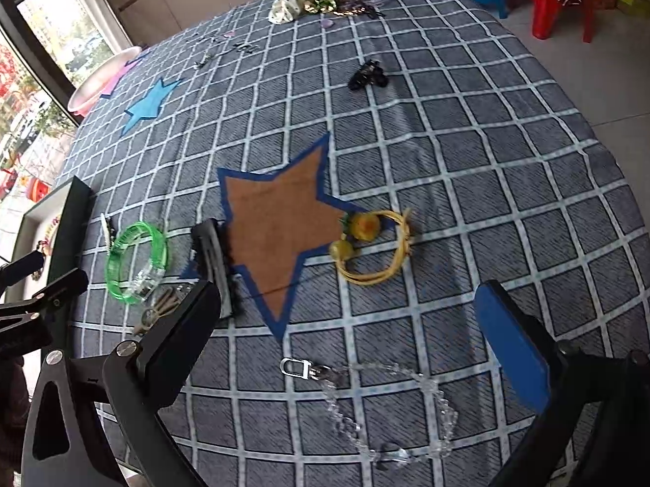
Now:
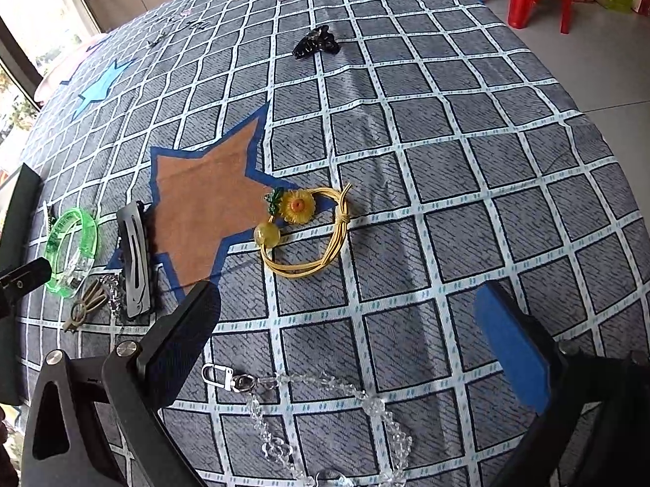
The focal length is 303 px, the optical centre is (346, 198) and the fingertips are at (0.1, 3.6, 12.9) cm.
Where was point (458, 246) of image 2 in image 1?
[494, 258]
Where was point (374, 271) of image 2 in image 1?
[429, 279]
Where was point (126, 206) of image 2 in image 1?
[200, 223]
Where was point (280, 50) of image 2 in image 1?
[333, 81]
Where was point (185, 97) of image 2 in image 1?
[246, 122]
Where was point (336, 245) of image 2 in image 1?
[401, 258]
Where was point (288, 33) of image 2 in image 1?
[338, 64]
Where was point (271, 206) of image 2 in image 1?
[344, 226]
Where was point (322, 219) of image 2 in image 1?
[386, 236]
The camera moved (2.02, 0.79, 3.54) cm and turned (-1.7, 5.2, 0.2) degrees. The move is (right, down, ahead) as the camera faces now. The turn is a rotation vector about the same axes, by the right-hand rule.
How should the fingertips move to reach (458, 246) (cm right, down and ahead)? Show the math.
In image 1: (494, 258)
Lens distortion: too large to triangulate
Estimated depth ≈ 13.9 cm
Right of the camera ≈ 5.5 cm
Down from the camera ≈ 2.4 cm
Offset = (right, down, depth) - fingertips = (5.5, 2.4, 13.9) - (0.1, 3.6, 12.9) = (5.4, -1.2, 1.0) cm
Between the fingers? no
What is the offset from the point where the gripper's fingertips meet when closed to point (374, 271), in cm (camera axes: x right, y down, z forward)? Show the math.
In image 1: (429, 279)
Lens distortion: too large to triangulate
Estimated depth ≈ 13.9 cm
Right of the camera ≈ 1.3 cm
Down from the camera ≈ 3.5 cm
Offset = (right, down, depth) - fingertips = (1.3, 3.5, 13.9) - (0.1, 3.6, 12.9) = (1.2, -0.1, 1.0) cm
Between the fingers? maybe
